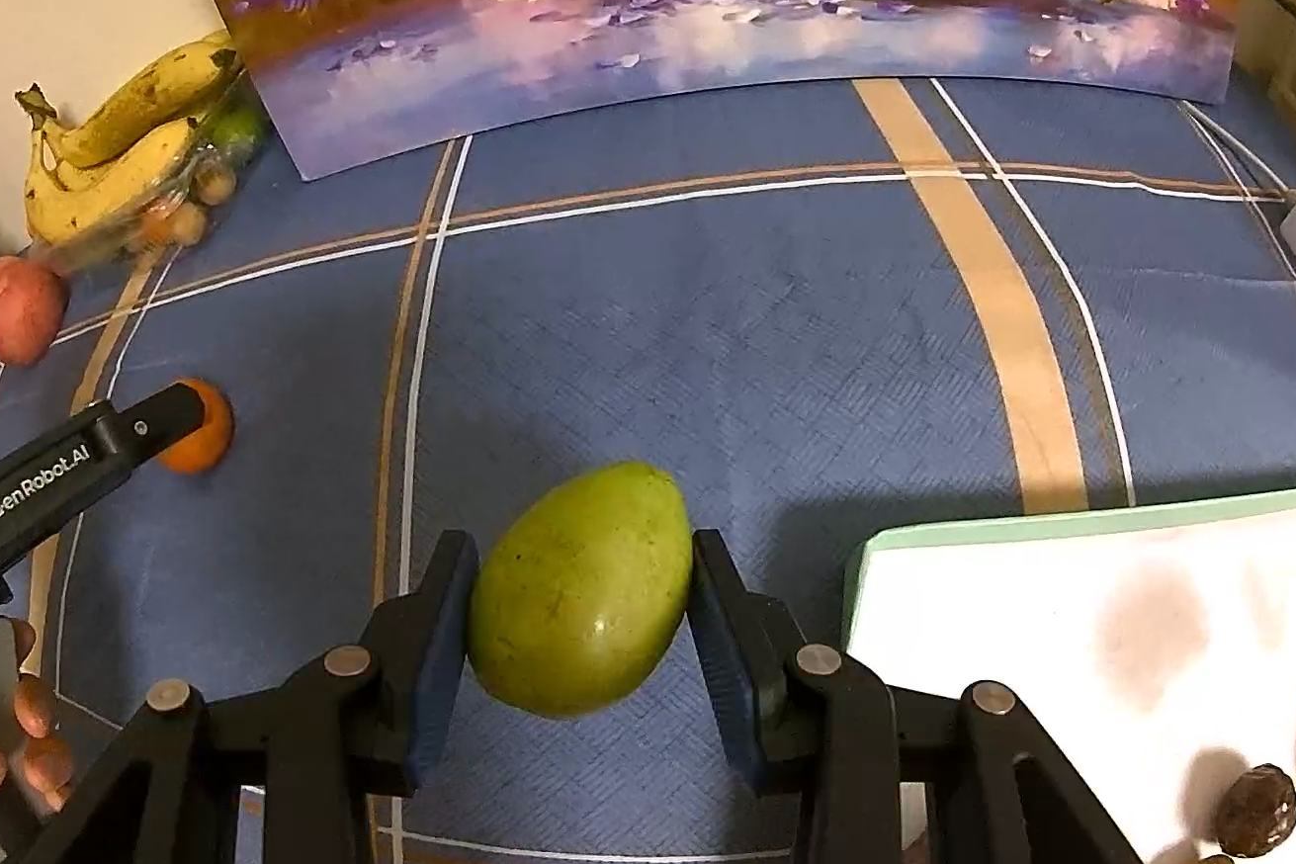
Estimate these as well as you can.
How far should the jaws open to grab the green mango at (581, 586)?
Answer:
Looks like 3.6 cm.
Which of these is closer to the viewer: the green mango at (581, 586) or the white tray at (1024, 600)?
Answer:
Closer: the green mango
